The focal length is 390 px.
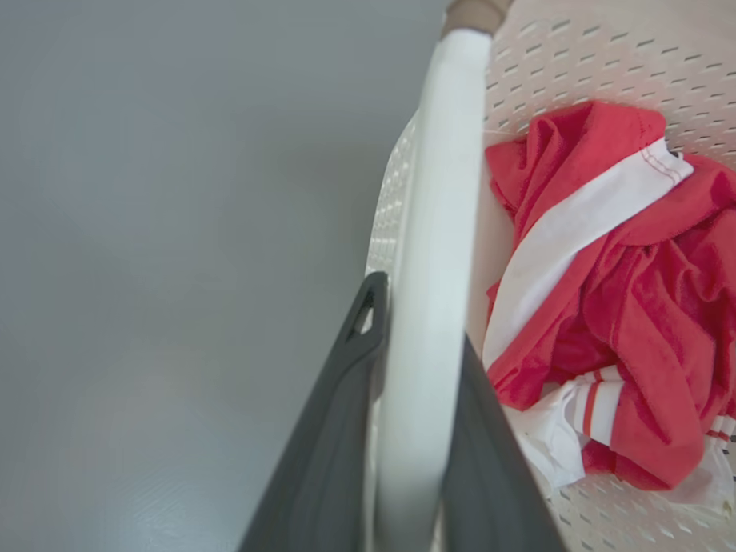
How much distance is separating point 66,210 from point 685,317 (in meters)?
0.343

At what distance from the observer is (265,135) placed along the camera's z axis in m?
0.276

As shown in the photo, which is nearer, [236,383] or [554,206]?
[554,206]

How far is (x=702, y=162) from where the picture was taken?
0.167 meters

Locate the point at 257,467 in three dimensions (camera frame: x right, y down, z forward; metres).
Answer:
(-0.075, 0.130, 0.272)

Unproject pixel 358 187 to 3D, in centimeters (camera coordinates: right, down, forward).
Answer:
(-0.6, -6.5, 28.5)

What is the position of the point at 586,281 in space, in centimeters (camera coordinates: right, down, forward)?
(9.7, 0.2, 16.7)

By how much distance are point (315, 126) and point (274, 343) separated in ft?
0.516

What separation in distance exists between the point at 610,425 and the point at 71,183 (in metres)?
0.330

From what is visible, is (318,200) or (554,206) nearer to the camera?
(554,206)

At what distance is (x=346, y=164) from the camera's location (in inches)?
11.14

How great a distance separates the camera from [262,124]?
0.276 m

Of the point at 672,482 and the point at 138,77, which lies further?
the point at 138,77

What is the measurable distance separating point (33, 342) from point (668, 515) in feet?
1.196

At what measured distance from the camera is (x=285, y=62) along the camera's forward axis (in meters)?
0.278

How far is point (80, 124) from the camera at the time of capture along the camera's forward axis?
24.8 cm

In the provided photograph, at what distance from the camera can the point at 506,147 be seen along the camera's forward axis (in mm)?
190

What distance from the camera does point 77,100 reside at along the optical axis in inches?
9.73

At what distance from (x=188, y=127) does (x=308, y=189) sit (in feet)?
0.293

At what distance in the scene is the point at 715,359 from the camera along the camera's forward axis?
17.2cm

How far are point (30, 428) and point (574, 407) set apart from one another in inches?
12.18
